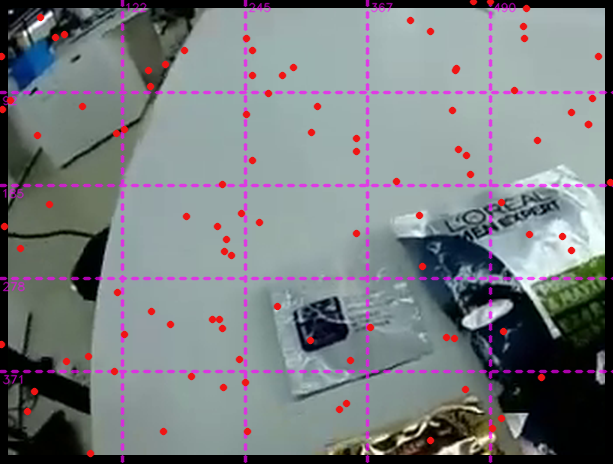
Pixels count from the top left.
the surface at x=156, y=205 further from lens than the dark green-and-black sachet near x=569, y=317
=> Yes.
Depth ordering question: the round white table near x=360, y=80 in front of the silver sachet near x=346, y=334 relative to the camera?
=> No.
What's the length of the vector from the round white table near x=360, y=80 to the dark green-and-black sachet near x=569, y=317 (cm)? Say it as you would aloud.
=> Twenty-six centimetres.
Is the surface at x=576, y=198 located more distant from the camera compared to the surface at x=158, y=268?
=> No.
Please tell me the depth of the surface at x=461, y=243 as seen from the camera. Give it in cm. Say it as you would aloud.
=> Seventeen centimetres.
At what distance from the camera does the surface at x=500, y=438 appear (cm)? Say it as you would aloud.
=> Eleven centimetres.
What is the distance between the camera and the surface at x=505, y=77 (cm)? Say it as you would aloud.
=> Twenty-seven centimetres.
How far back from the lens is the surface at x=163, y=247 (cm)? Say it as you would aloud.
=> Twenty-four centimetres.
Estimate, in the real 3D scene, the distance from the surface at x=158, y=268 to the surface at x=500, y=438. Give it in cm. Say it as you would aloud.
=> Twenty-one centimetres.
